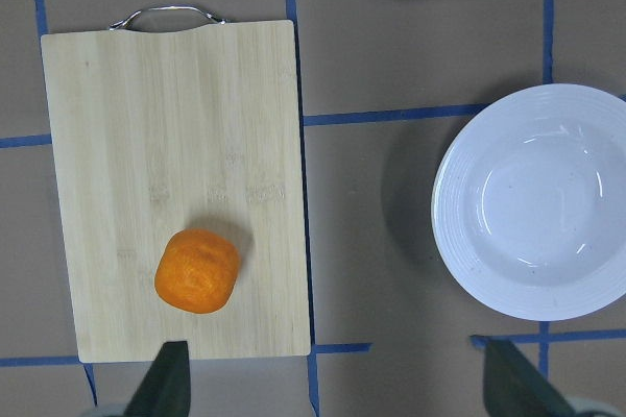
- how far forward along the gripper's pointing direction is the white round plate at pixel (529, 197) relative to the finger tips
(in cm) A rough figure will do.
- 32 cm.
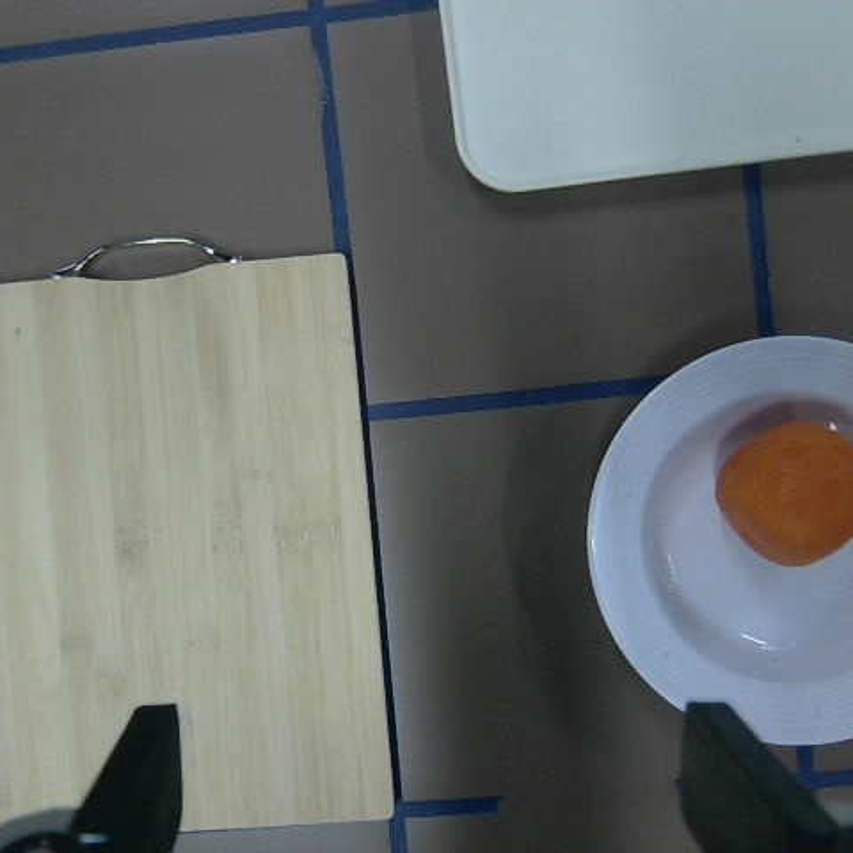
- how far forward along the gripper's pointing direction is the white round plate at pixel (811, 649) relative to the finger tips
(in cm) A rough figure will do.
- 30 cm.
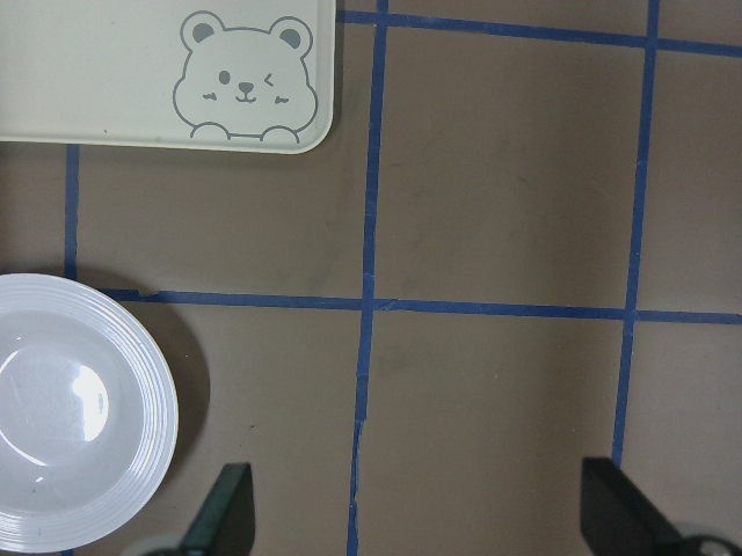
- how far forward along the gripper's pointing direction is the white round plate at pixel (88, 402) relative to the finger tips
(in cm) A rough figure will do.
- 28 cm.
